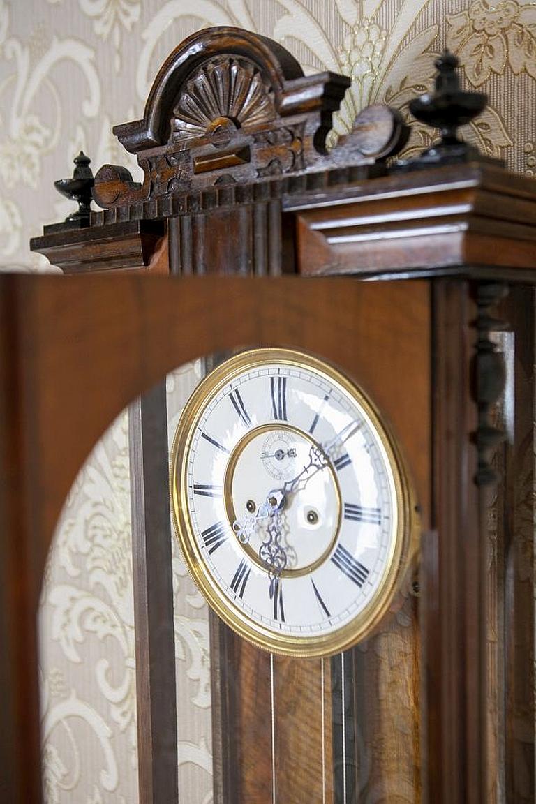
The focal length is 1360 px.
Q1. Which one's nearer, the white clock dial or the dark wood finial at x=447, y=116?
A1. The dark wood finial, I think.

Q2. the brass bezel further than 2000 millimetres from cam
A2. nope

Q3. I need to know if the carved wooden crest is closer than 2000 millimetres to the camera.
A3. yep

